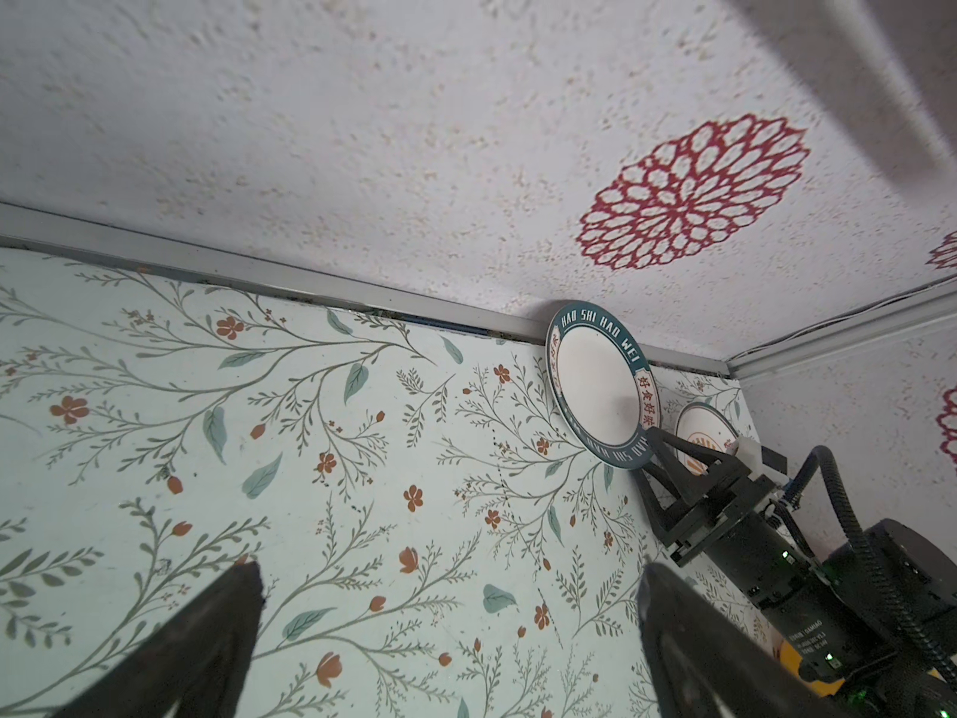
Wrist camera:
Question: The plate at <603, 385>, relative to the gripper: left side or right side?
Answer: Right

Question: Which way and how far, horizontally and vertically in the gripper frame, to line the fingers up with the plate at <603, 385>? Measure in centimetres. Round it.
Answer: Right by 19 cm, then down by 15 cm

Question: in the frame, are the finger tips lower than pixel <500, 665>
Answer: No

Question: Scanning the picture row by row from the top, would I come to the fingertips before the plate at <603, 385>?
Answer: No

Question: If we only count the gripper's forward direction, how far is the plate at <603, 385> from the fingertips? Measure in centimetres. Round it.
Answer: About 34 cm

